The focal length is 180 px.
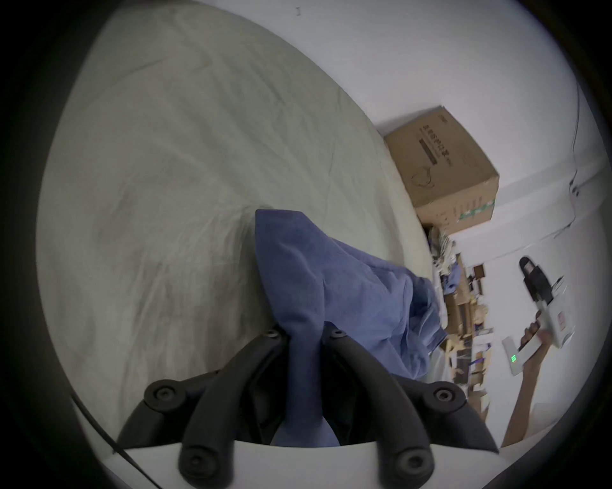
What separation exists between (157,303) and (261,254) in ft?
0.230

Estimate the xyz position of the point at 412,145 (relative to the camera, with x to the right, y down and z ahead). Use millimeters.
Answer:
(640, -601, 862)

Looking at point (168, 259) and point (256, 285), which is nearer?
point (168, 259)

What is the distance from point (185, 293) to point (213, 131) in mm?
134

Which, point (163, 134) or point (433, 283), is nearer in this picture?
point (163, 134)

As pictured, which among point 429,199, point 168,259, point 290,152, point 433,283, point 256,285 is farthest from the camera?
point 429,199

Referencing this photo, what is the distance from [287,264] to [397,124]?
4.313ft

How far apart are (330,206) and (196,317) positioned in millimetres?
181

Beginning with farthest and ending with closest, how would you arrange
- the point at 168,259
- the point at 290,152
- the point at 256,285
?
the point at 290,152, the point at 256,285, the point at 168,259

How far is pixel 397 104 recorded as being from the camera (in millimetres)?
796

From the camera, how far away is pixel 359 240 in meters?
0.245

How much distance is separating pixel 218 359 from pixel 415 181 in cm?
105.4

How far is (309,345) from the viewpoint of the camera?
0.086 metres

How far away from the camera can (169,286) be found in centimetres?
7.8

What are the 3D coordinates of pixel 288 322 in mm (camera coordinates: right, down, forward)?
(-10, 43, 95)

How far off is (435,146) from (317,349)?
1.149 meters

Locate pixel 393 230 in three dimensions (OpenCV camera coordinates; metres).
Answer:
(0.199, -0.034, 0.384)

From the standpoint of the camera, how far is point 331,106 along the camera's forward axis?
1.321 ft

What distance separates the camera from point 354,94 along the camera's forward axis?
30.38 inches

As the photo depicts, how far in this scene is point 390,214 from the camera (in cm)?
41.3

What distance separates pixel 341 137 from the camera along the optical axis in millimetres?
348

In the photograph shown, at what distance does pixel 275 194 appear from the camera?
157mm

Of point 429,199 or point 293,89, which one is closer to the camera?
point 293,89
